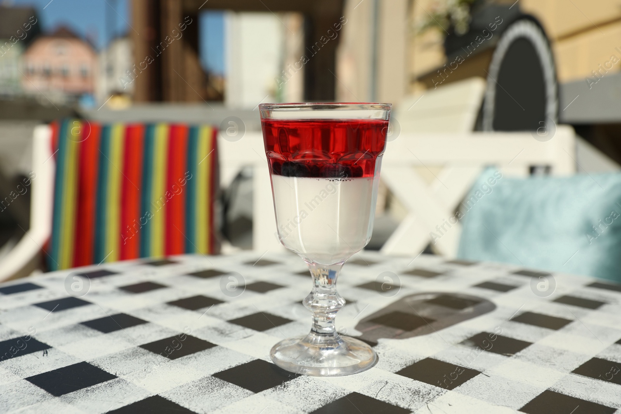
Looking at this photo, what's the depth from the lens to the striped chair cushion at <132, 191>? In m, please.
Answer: 1.949m
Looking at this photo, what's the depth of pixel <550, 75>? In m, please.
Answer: 2.341m
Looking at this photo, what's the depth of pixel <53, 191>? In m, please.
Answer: 1.899m
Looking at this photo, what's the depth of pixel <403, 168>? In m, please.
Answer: 1.980m
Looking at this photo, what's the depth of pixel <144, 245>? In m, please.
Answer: 1.965m
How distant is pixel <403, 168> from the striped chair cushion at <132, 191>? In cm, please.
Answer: 66.0cm
